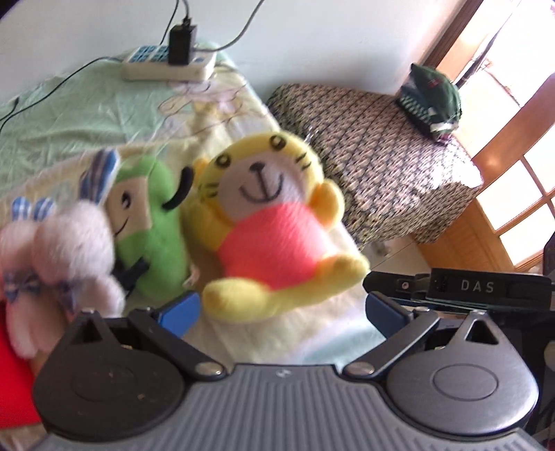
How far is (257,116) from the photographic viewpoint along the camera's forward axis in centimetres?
35.8

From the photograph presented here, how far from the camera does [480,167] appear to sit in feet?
3.02

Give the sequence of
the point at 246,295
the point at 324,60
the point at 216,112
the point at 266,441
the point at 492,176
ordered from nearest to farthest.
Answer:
1. the point at 266,441
2. the point at 246,295
3. the point at 216,112
4. the point at 324,60
5. the point at 492,176

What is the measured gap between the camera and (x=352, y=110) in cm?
68.6

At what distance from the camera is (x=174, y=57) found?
0.31 m

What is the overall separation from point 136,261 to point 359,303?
0.22 m

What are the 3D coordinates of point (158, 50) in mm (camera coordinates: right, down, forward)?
(-229, -322, 338)

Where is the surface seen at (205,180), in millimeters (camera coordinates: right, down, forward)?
(-72, -45, 219)

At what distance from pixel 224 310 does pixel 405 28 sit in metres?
1.01

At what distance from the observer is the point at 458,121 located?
74.8cm

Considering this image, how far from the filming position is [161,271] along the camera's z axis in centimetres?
17.4

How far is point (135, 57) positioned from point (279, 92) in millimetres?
418

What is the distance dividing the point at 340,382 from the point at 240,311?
0.12 m

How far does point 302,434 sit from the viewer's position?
0.04 metres

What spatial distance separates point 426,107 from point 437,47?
0.38 metres

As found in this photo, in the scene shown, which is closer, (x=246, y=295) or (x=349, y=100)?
(x=246, y=295)

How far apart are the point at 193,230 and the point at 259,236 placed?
0.194ft

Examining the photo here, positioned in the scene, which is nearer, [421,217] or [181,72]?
[181,72]

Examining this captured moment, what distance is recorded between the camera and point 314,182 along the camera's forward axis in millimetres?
222

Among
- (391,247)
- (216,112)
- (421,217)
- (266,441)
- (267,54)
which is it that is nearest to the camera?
(266,441)

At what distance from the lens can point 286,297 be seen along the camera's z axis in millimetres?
191

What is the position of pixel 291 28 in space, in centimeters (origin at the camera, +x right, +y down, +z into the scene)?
(1.3, -52.7, 52.4)

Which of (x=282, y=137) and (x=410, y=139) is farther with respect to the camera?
(x=410, y=139)
